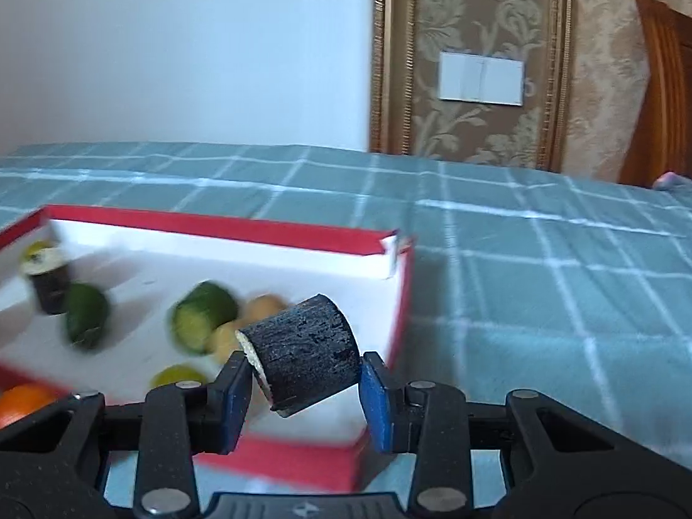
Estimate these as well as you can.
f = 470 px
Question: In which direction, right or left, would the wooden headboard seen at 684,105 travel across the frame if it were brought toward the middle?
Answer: left

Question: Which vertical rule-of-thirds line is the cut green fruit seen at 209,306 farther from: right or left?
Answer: right

